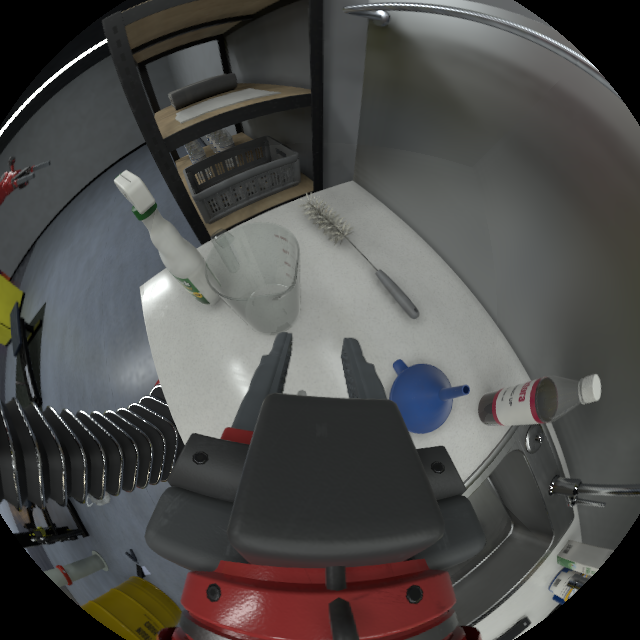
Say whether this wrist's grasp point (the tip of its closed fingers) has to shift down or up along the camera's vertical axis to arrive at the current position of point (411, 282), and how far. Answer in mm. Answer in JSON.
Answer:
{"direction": "up", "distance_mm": 91}

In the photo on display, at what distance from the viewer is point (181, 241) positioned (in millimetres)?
270

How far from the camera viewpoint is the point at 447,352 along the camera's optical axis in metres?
0.353

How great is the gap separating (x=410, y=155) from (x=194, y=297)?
1.636 ft

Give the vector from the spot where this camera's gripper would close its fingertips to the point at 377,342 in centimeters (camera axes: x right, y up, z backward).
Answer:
(9.7, -1.8, -19.5)

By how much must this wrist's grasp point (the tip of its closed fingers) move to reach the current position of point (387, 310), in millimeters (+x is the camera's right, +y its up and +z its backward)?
(121, 36, -217)

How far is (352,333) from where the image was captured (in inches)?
14.51

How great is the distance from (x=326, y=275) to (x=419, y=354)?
219mm

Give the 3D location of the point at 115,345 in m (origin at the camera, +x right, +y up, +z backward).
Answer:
(-1.654, -0.206, -1.285)

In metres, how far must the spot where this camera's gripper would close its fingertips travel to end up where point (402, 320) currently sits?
0.256

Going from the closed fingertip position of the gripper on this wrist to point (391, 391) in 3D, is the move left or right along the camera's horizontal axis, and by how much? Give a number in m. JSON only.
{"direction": "right", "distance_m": 0.112}

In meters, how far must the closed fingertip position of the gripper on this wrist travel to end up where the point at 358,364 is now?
0.048

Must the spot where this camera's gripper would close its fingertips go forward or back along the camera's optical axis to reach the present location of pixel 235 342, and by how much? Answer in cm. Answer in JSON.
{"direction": "forward", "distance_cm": 19.5}

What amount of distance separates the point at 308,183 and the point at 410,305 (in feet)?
1.990

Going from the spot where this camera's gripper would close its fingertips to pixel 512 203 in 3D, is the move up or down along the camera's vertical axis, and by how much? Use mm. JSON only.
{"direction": "up", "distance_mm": 197}

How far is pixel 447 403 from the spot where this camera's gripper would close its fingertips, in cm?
22.6

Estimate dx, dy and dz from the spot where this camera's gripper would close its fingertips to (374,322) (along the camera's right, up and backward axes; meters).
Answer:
(0.095, 0.015, -0.208)

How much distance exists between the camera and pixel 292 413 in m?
0.042

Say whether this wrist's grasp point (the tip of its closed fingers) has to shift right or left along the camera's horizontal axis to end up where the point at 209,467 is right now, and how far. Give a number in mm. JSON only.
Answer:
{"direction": "left", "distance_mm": 27}

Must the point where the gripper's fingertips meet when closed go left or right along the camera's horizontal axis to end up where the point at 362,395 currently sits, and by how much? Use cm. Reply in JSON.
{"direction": "right", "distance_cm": 2.2}
